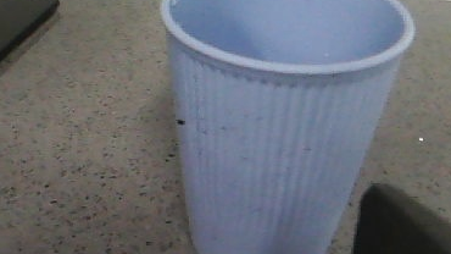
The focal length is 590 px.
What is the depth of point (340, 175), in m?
0.20
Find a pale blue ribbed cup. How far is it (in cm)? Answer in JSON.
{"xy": [285, 54], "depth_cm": 25.0}
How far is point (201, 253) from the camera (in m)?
0.25
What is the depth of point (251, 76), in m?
0.18
